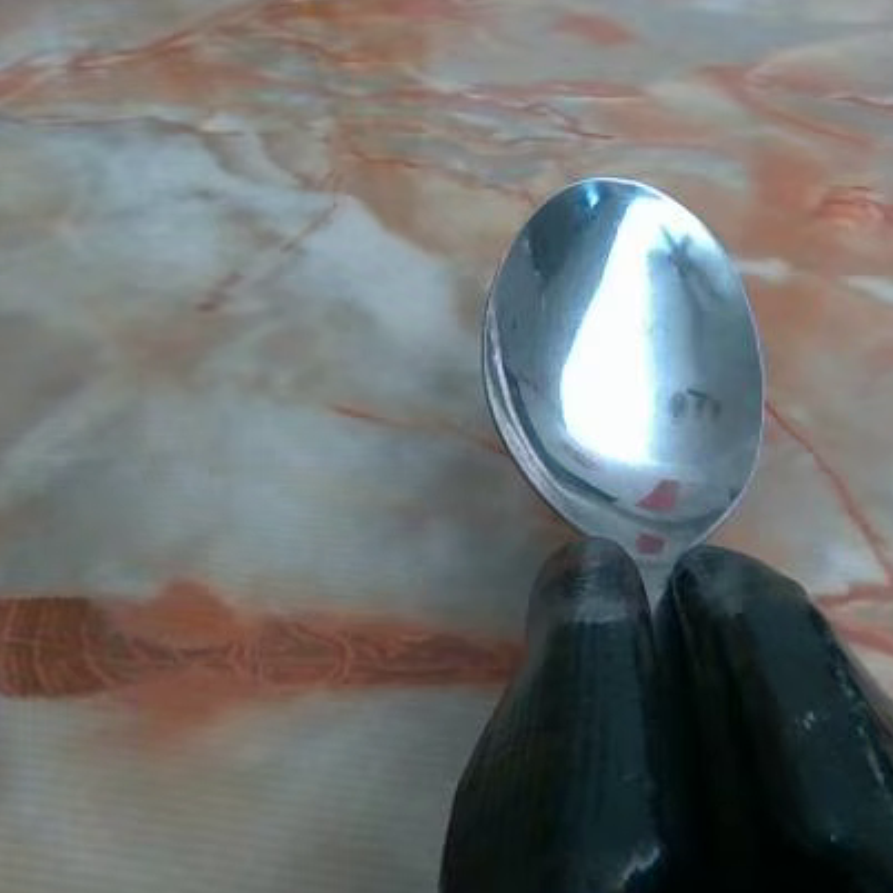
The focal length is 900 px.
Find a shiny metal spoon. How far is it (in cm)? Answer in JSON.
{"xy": [625, 360], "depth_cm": 13.0}
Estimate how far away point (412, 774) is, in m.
0.102
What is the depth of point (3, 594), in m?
0.117
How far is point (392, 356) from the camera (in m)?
0.142
